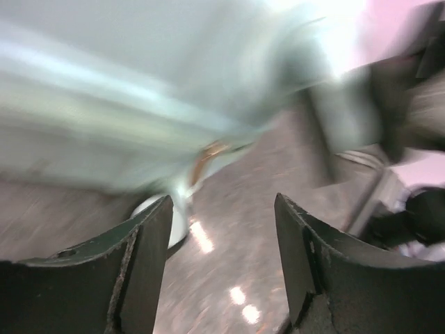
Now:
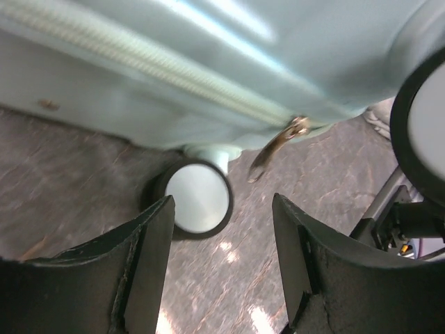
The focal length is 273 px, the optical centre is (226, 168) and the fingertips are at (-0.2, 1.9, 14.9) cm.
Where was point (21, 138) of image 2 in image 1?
[18, 200]
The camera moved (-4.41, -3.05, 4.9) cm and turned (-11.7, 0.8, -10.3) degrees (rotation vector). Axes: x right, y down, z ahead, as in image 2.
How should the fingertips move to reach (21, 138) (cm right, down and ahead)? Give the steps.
Same point in image 1: (18, 200)
Lens distortion: small
Corrected for the turn = (18, 200) rotated by (11.7, -0.8, 10.3) degrees = (12, 105)
Disparity in y = 105 - 138 = -33 px
Pixels from centre = 105 - 168 = -63 px
Depth = (focal length * move down - pixels from centre * move ahead) / disparity = (273 * (-3.05) - (-63) * 4.9) / (-33) = (-832.65 - (-308.7)) / (-33) = -523.95 / (-33) = 15.9 cm
Right of the camera: about -12.1 cm
Down from the camera: about -1.8 cm
Offset = (right, down, depth) - fingertips = (-12.1, -1.8, 15.9) - (-0.2, 1.9, 14.9) = (-11.9, -3.7, 1.0) cm
Is that point where the fingertips would close? no
